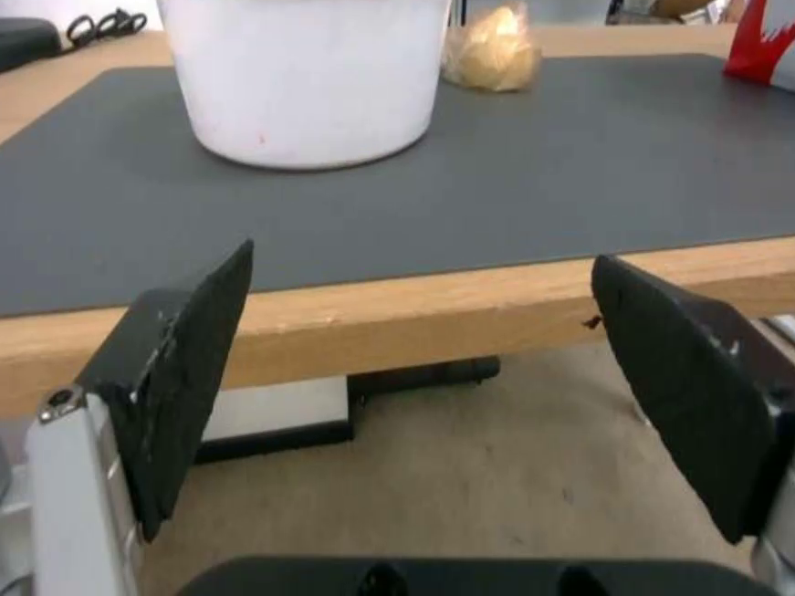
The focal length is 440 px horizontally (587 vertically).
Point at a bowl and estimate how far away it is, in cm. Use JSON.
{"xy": [305, 58], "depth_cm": 26.4}
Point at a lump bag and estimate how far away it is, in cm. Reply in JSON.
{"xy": [493, 51], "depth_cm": 44.3}
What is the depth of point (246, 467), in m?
1.08
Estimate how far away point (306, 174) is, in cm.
30.5
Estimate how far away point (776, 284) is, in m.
0.24
